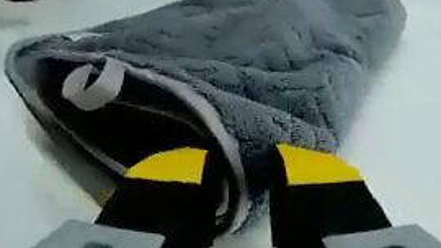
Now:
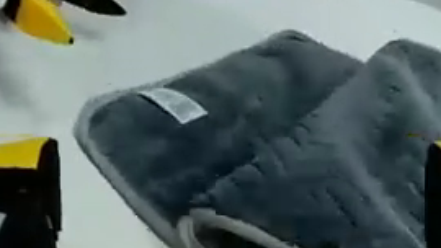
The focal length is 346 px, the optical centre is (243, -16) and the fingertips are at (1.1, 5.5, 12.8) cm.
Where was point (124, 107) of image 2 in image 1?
[47, 45]
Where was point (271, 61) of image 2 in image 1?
[193, 7]
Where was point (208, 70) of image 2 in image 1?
[130, 19]
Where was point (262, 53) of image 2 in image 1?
[185, 3]
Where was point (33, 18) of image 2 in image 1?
out of view
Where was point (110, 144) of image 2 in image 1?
[32, 72]
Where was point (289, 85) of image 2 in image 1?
[207, 26]
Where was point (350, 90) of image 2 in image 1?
[259, 13]
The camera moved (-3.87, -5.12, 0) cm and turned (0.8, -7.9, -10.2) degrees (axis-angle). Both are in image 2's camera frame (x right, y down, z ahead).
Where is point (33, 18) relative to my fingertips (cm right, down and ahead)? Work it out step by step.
Match in image 1: out of view, so can't triangulate
Estimated depth ≈ 21.9 cm
Right of the camera ≈ -15.4 cm
Down from the camera ≈ 2.5 cm
Offset = (right, down, depth) − fingertips = (-15.4, 2.5, 21.9) − (1.1, 5.5, 12.8) = (-16.5, -3.0, 9.1) cm
Between the fingers? no
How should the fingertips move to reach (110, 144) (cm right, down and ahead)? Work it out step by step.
Match in image 1: (32, 72)
Lens distortion: too large to triangulate
Estimated depth ≈ 19.7 cm
Right of the camera ≈ -8.7 cm
Down from the camera ≈ 10.5 cm
Offset = (right, down, depth) − fingertips = (-8.7, 10.5, 19.7) − (1.1, 5.5, 12.8) = (-9.8, 5.0, 6.9) cm
Between the fingers? no
